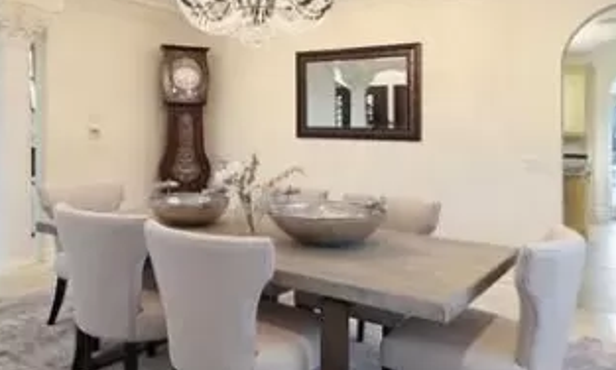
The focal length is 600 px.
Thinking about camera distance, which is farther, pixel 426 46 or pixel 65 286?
pixel 426 46

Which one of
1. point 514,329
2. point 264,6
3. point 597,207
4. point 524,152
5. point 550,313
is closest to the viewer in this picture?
point 550,313

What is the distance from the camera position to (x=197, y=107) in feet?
19.2

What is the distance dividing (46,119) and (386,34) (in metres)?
2.95

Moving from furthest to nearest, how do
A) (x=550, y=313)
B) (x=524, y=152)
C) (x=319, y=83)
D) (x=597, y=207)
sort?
(x=597, y=207), (x=319, y=83), (x=524, y=152), (x=550, y=313)

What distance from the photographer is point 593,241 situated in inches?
288

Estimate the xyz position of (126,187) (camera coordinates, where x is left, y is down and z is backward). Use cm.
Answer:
(174, 2, -574)

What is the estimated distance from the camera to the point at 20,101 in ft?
15.7

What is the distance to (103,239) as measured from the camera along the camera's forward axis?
2.47 meters

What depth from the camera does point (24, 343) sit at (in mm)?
3430

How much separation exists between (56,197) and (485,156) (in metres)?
3.08

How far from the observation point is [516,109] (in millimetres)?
4488

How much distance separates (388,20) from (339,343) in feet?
11.5

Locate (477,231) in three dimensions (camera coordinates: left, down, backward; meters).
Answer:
(-1.31, 0.35, -4.75)

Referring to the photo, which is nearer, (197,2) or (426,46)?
(197,2)

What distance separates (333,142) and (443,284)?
11.0 feet

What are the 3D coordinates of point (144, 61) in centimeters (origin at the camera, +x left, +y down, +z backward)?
(159, -120, -577)

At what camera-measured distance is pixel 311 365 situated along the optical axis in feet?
7.66

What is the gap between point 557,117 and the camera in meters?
4.34

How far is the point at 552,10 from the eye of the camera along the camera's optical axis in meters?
4.28

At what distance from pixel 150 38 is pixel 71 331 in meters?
3.18

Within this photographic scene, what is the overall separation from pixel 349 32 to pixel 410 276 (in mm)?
3473

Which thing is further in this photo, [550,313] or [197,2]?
[197,2]
